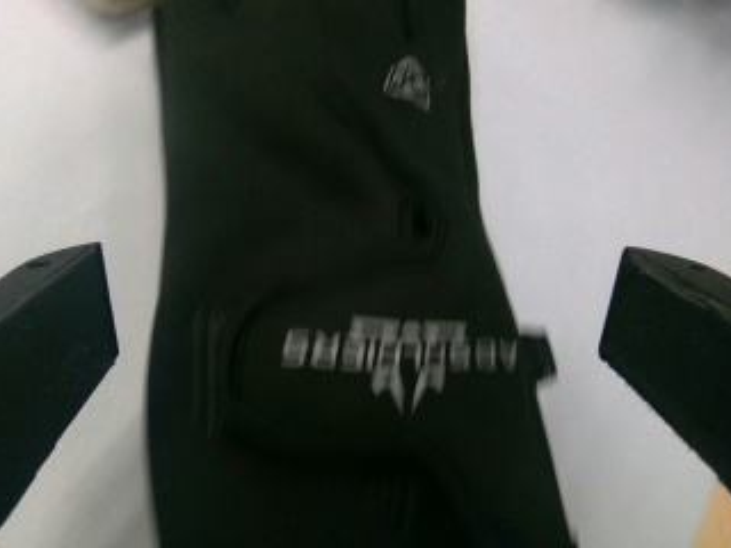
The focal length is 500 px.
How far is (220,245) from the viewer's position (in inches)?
5.46

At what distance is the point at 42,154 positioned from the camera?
5.68 inches

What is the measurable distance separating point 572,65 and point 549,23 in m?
0.02

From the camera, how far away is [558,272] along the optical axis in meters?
0.16

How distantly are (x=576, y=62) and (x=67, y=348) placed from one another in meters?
0.20

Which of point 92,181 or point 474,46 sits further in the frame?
point 474,46

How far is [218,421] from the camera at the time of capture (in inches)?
4.63

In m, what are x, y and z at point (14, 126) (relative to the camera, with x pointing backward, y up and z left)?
(-0.146, 0.046, 0.110)

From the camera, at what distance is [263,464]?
0.382ft

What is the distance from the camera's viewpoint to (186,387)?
0.395 ft

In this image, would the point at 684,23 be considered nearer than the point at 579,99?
No

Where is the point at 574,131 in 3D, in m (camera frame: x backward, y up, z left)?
(-0.188, 0.052, -0.076)

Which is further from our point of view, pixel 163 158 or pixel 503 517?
pixel 163 158

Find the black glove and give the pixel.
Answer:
(323, 229)

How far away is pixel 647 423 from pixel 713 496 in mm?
24

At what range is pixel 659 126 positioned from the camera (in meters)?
0.20

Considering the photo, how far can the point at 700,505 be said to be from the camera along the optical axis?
14.4cm

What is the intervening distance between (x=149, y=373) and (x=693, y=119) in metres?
0.22
